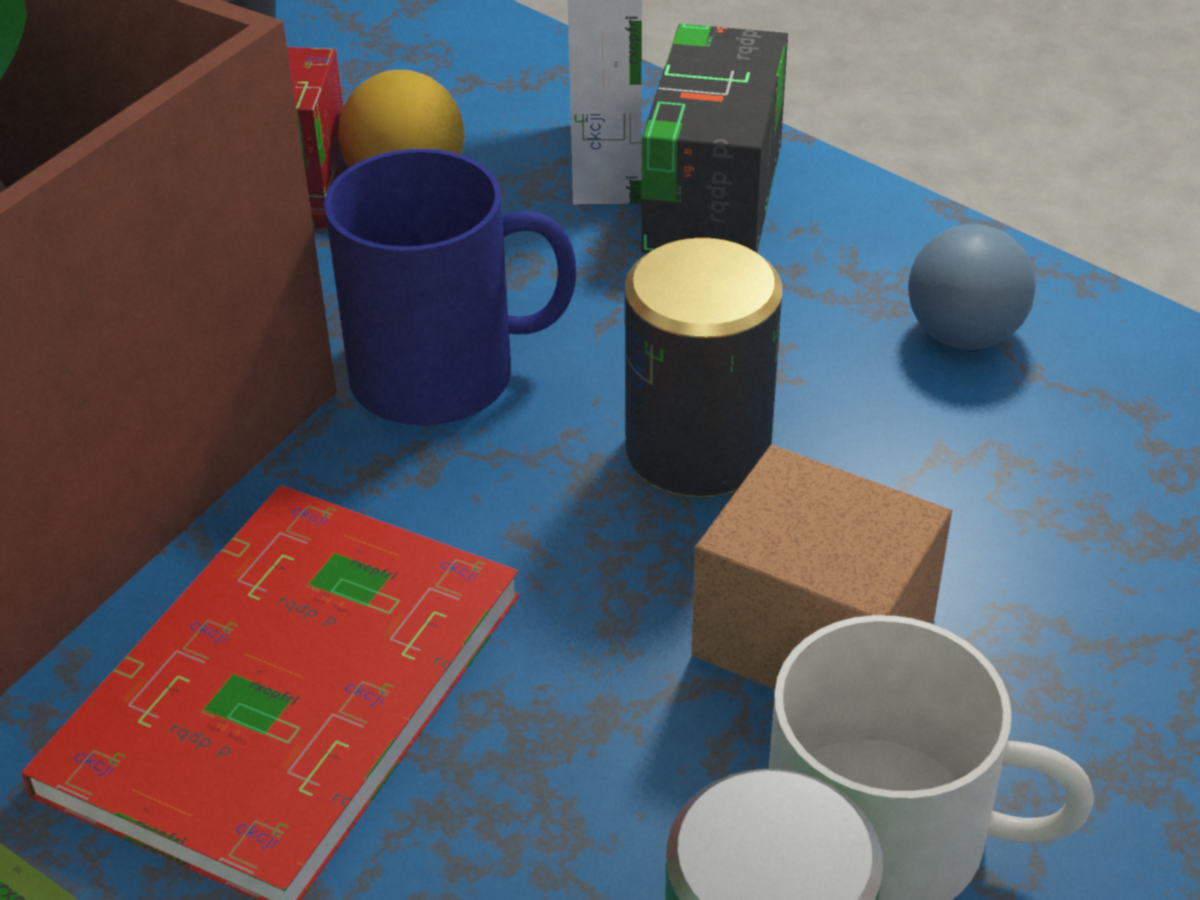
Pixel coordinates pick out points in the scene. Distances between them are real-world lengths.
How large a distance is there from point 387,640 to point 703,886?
0.25 metres

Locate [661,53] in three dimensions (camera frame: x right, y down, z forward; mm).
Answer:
(92, -595, 2753)

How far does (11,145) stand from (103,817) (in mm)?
399

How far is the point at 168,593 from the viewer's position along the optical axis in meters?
0.87

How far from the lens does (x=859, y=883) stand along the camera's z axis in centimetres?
61.5

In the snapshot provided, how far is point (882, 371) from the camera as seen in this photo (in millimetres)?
980

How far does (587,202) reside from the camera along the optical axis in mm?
1095

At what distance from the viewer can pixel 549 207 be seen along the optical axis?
3.594 ft

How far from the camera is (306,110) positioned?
102.7 centimetres

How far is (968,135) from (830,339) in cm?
167.0

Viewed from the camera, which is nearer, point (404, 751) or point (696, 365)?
point (404, 751)

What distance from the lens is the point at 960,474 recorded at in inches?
36.23

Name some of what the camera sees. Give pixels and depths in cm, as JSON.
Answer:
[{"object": "box", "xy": [809, 561], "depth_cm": 77.8}, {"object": "can", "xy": [700, 365], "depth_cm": 84.8}]

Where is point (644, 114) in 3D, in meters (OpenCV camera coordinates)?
(0.028, -0.214, 1.169)

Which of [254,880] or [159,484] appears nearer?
[254,880]

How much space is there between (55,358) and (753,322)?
30.8 cm

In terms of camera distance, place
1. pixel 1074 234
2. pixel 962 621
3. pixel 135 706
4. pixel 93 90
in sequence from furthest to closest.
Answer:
pixel 1074 234
pixel 93 90
pixel 962 621
pixel 135 706

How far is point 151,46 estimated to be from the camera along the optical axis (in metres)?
0.87
